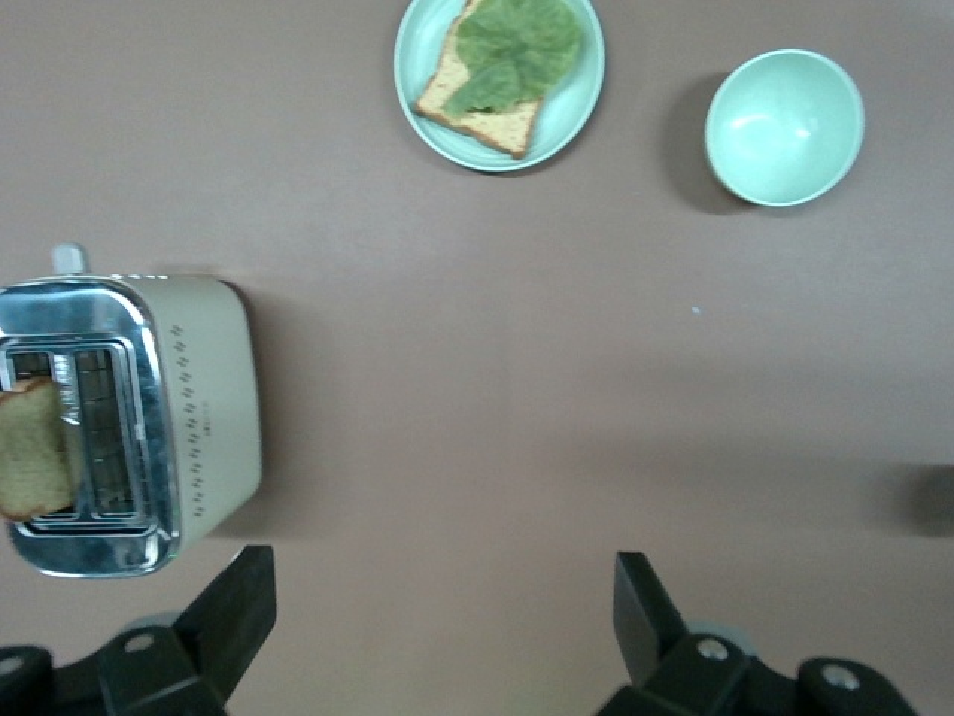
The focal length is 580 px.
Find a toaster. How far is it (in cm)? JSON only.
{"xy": [146, 358], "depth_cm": 45.6}
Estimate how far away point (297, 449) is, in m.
0.643
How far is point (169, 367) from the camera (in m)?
0.469
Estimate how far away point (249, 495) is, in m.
0.623
